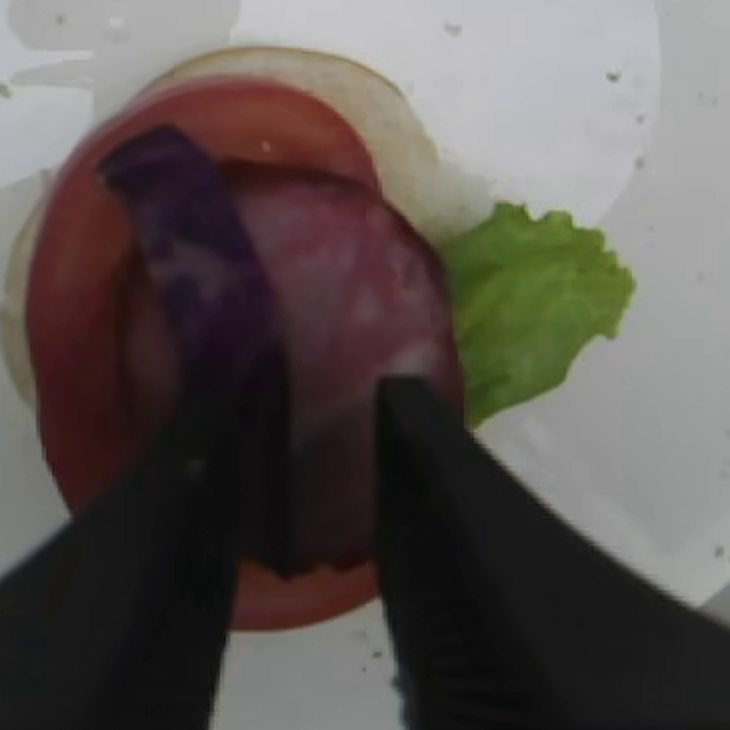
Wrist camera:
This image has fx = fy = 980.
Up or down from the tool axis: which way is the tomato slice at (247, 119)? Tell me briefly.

It's up.

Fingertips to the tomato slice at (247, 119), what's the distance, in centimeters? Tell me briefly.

approx 5.5 cm

